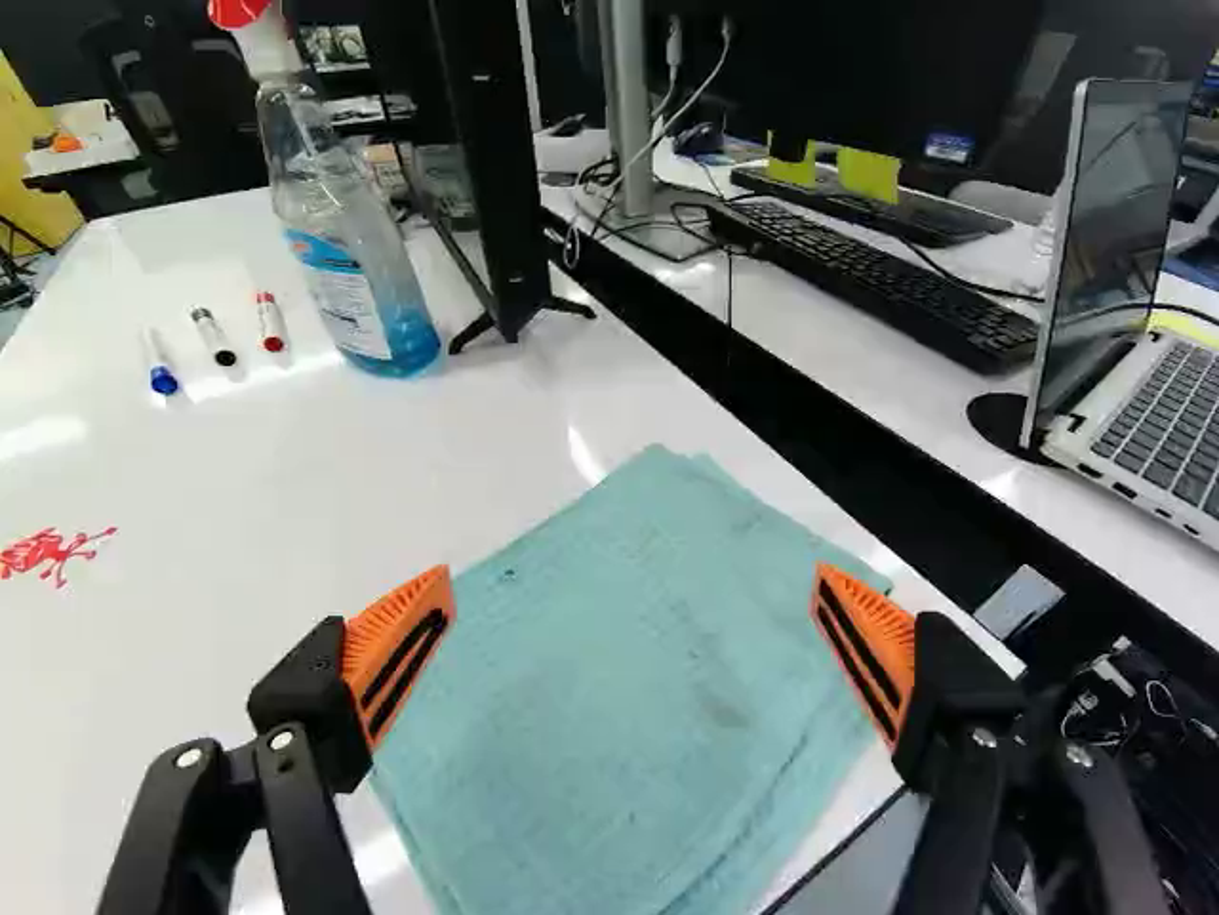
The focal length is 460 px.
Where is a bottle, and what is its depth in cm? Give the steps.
Pixel: (345, 239)
Opposite edges: (272, 205), (355, 167)
Span in pixels = √((355 - 272)² + (205 - 167)²) = 91 px
Actual span ≈ 6.8 cm
Distance from the camera = focal length × actual span / span in pixels = 460 × 6.8 / 91 = 34.4 cm
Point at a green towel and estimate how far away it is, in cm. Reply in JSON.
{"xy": [629, 732], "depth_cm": 19.7}
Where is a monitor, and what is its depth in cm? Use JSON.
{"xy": [1128, 124], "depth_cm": 26.8}
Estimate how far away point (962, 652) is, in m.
0.116
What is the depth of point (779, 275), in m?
0.553
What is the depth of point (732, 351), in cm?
47.0
